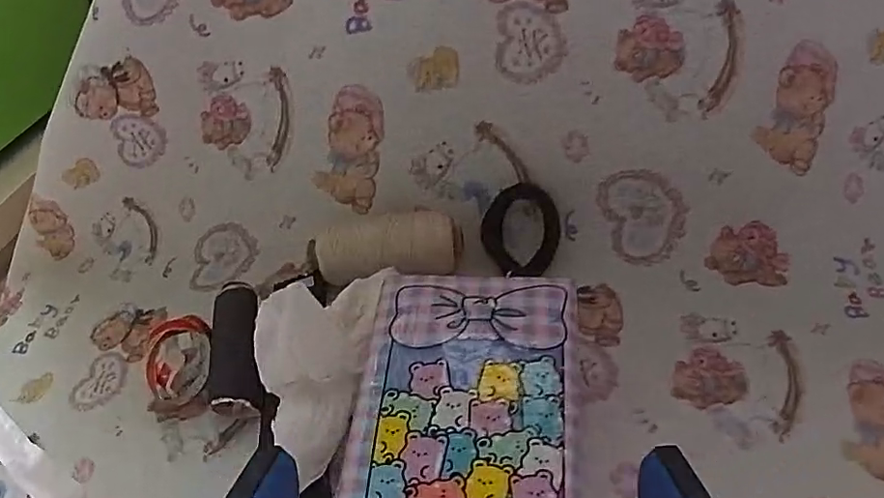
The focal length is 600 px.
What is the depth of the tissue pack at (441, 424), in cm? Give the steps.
True span ≈ 5.1 cm
Edges: (352, 422), (575, 427)
Span in the image = √((575 - 352)² + (427 - 422)²) = 223 px
Depth = focal length · true span / span in the image = 600 · 5.1 / 223 = 13.7 cm
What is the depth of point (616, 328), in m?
0.188
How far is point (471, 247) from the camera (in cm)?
21.8
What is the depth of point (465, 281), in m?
0.157
